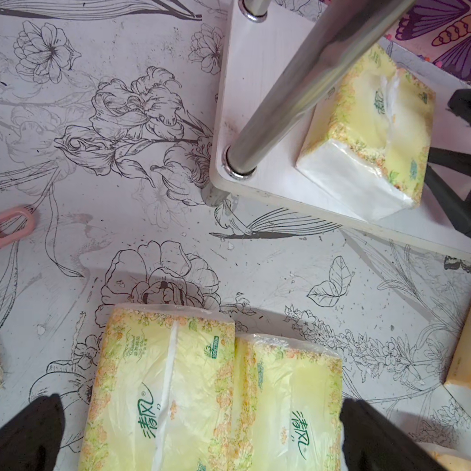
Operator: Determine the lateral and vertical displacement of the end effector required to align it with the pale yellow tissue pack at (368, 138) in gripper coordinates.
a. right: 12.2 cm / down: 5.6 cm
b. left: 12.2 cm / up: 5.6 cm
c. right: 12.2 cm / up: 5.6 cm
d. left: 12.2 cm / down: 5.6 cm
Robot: c
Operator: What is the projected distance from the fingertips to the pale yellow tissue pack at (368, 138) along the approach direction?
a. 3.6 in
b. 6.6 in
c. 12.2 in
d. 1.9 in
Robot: b
